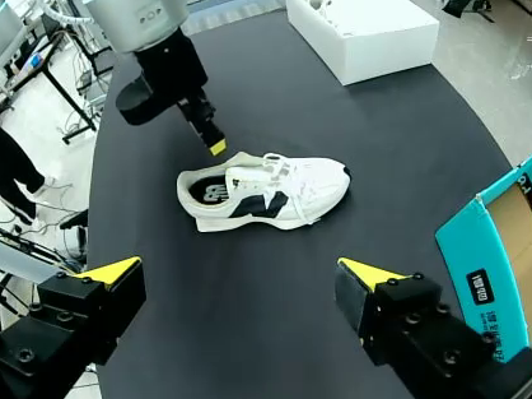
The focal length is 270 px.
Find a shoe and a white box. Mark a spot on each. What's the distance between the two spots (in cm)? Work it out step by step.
Shoe: at (276, 190), depth ≈ 41.0 cm
White box: at (369, 33), depth ≈ 47.5 cm
Gap across the image ≈ 38.9 cm
Depth gap = 47.5 − 41.0 = 6.5 cm
Total distance = √(gap across the image² + depth gap²) = √(38.9² + 6.5²) = 39.4 cm
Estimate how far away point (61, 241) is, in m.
0.981
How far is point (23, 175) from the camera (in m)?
1.550
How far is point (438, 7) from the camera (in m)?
2.059
